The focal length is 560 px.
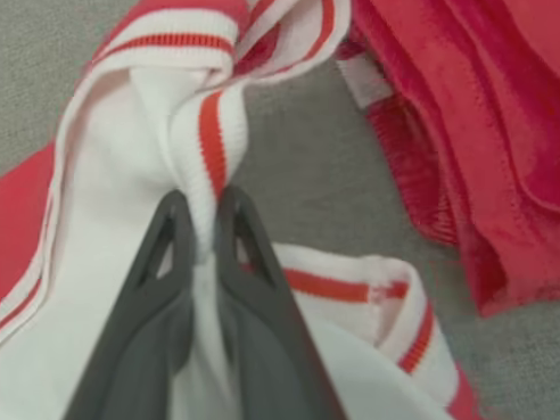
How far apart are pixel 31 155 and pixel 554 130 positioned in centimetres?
20.6

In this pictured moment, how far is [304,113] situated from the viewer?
0.232 metres

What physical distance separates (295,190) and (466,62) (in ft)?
0.263

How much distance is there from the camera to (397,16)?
0.177m

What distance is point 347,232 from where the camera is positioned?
22.0cm

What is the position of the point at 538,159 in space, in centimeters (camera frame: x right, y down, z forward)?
(7.3, -1.5, 17.5)

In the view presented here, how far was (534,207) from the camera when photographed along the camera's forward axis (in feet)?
0.577

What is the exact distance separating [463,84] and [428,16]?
2.5 cm

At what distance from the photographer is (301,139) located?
23.0 centimetres

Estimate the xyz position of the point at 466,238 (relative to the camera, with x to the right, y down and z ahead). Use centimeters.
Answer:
(5.4, 0.8, 17.9)

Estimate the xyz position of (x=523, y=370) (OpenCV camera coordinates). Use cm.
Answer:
(7.8, 5.2, 20.5)

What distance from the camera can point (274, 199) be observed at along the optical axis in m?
0.226

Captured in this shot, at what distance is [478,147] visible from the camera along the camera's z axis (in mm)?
173

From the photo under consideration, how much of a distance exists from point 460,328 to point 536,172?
6.2 centimetres

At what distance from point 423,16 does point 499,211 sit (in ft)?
0.207

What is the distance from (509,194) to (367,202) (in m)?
0.057

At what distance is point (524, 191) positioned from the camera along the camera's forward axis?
173 mm

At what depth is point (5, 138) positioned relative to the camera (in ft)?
0.831
